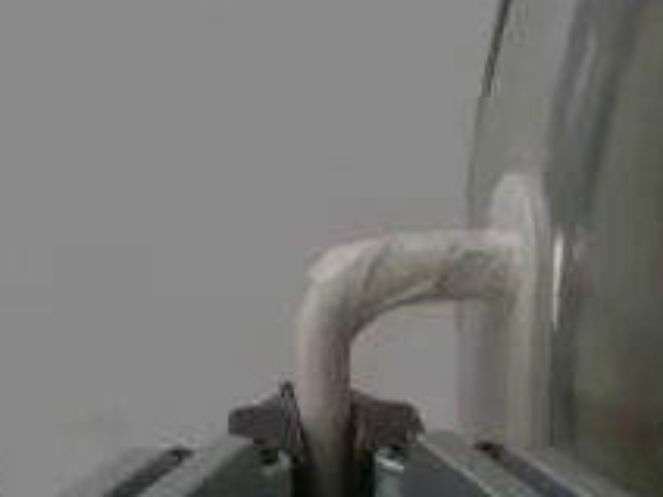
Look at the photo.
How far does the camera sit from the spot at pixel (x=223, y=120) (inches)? 21.1 in.
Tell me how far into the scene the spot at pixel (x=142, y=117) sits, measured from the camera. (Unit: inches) 20.9 in.
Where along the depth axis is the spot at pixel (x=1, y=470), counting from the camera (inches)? 20.8 in.
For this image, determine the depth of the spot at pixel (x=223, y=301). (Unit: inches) 21.3 in.
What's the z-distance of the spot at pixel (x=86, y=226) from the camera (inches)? 20.8 in.
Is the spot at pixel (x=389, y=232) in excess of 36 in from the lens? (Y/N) N.
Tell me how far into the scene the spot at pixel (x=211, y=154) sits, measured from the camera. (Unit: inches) 21.1 in.
